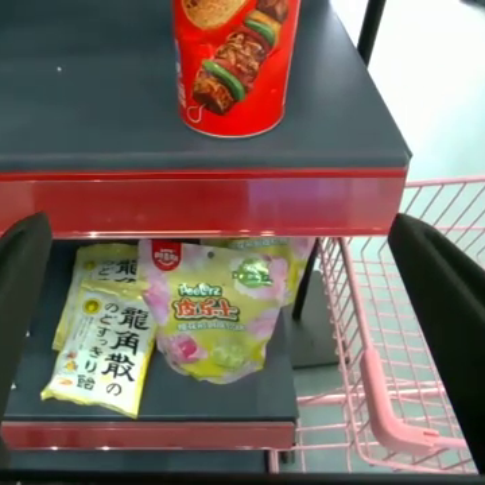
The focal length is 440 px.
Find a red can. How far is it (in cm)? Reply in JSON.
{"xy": [235, 66], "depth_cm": 22.4}
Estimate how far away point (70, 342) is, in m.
0.623
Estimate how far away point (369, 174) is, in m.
0.249
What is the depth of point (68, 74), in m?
0.320
